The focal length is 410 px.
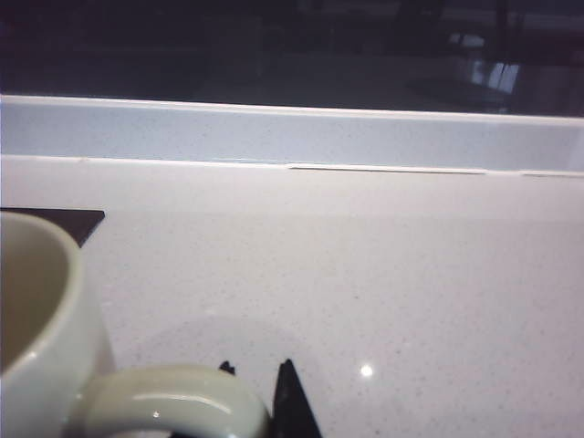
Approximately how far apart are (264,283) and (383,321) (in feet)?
0.237

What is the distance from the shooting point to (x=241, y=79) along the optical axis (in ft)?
1.274

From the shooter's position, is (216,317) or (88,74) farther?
(88,74)

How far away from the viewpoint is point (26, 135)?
38.0cm

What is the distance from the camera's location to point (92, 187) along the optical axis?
1.144ft

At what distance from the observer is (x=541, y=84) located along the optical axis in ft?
1.322

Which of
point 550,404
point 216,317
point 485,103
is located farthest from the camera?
point 485,103

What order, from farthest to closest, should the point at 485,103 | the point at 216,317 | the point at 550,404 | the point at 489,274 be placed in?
the point at 485,103, the point at 489,274, the point at 216,317, the point at 550,404

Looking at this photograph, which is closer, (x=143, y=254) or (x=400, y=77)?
(x=143, y=254)

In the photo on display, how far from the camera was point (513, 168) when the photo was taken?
416mm

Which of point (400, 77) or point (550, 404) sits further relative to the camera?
point (400, 77)

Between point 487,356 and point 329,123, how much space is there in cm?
24.7

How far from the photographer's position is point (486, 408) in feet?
0.583

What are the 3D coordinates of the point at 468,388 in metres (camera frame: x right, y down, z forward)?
(0.077, 0.076, 0.187)

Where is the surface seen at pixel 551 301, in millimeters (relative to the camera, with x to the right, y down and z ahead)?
(149, 49, 244)

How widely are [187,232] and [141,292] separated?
0.068 meters

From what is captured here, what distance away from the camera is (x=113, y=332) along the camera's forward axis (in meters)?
0.208

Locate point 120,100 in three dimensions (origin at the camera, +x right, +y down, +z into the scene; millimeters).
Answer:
(-161, -107, 382)

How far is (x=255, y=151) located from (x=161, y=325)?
217mm

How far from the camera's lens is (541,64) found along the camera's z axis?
396 mm

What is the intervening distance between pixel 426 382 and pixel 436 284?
0.079 meters

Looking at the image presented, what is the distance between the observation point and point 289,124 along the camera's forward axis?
0.384 metres

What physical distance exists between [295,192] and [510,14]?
25.3cm
